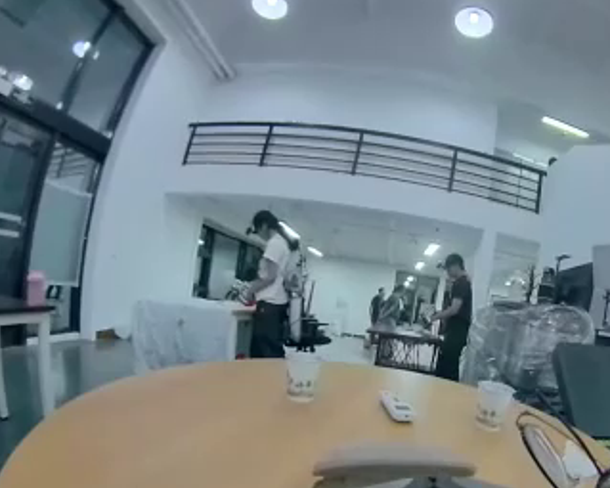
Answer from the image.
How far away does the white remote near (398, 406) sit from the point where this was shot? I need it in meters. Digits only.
0.464
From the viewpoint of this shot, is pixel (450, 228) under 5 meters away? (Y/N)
Y
